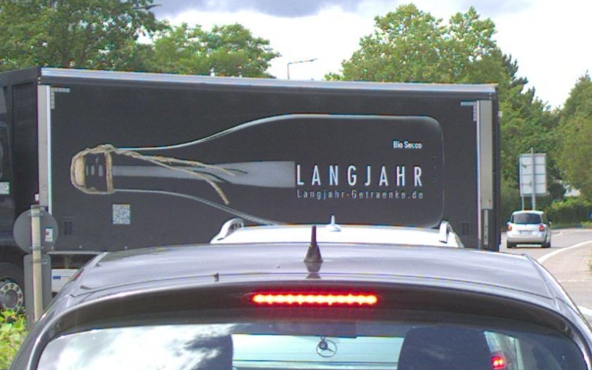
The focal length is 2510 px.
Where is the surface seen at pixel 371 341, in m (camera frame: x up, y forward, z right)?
(-0.31, 4.99, 0.15)

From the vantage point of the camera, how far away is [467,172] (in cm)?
3654

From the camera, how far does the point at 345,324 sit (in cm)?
522

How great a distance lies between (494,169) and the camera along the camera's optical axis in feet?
121

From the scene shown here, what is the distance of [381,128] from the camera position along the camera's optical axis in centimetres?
3583

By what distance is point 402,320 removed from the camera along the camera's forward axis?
494 centimetres

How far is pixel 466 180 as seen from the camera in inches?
1436

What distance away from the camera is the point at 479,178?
36656 mm

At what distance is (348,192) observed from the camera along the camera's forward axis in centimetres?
3559

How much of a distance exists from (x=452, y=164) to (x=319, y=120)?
2245mm

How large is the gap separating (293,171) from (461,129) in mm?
2920

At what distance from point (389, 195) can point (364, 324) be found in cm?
3070

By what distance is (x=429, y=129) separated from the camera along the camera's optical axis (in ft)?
120

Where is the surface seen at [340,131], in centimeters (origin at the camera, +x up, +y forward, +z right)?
(75, 3553, 64)

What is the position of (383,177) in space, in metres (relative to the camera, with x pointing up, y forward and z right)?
(0.11, 35.82, 1.24)
